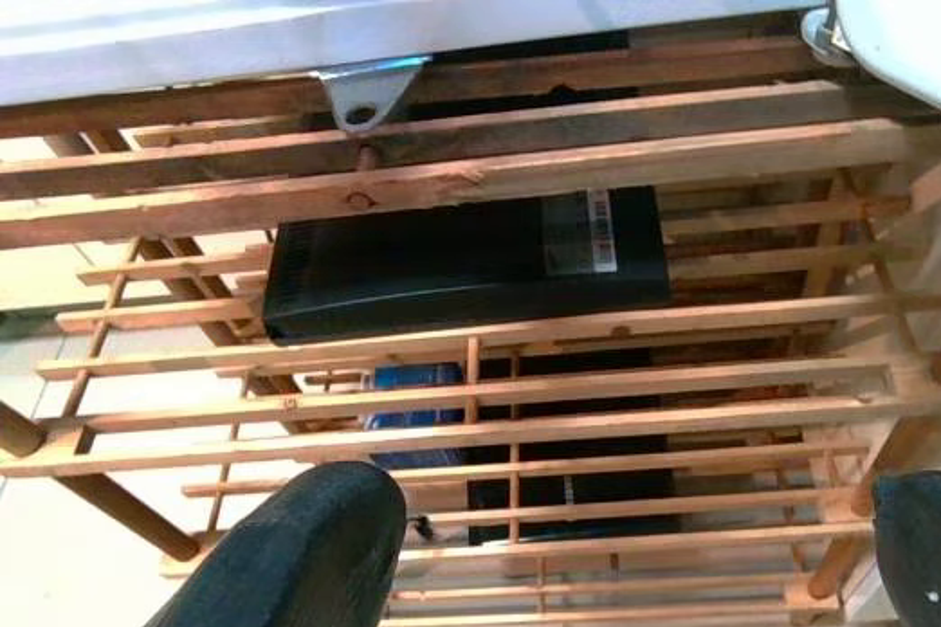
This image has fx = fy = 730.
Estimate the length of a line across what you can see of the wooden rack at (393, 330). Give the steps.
True size ≈ 55.9 cm
Edges: (89, 338), (905, 317)
Size in pixels = √((905 − 89)² + (338 − 317)²) = 816 px
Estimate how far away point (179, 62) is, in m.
0.286
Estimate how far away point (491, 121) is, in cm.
27.9
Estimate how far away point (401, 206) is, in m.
0.272
